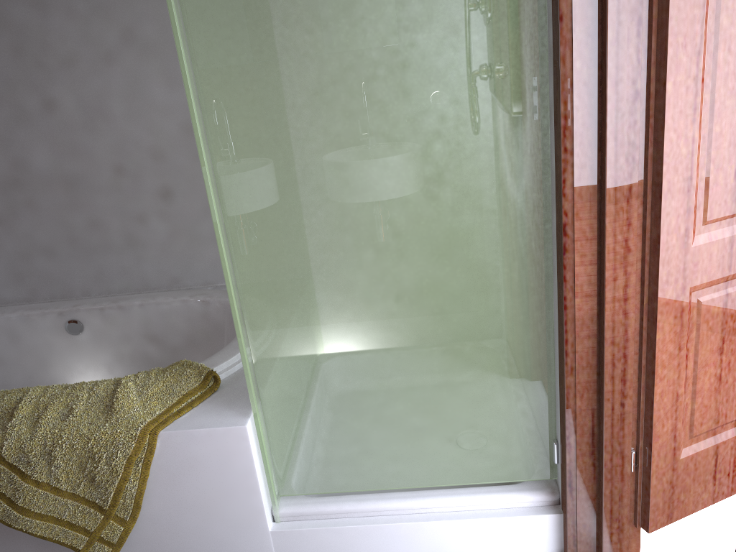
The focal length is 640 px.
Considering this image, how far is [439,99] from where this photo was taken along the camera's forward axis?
1327 millimetres

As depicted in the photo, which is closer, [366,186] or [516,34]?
[516,34]

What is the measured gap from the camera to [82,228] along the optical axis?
252 centimetres

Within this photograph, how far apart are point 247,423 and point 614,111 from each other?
108 cm

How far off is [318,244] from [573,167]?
572 mm

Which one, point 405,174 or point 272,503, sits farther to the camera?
point 272,503

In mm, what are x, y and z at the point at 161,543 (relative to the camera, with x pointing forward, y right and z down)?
(1705, -553, 714)

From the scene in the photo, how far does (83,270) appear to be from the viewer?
8.48 feet

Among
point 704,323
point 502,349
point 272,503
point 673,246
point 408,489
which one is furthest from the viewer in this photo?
point 408,489

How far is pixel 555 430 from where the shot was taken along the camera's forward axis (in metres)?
1.59

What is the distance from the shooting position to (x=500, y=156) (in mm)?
1362

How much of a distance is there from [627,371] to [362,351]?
60 centimetres

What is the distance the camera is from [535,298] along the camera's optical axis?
147 cm

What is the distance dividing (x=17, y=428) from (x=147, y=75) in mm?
1309

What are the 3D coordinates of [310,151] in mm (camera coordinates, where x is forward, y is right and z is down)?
(1379, -125, -270)

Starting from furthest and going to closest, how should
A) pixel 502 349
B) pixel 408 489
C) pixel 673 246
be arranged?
pixel 408 489, pixel 502 349, pixel 673 246

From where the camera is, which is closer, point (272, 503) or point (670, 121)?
point (670, 121)

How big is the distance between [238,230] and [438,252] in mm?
457

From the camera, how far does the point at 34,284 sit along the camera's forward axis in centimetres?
262

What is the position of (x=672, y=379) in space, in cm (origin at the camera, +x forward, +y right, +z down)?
(138, 66, 23)

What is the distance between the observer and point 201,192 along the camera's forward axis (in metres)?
2.44

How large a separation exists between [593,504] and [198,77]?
1.34 meters

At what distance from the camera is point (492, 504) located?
1644mm
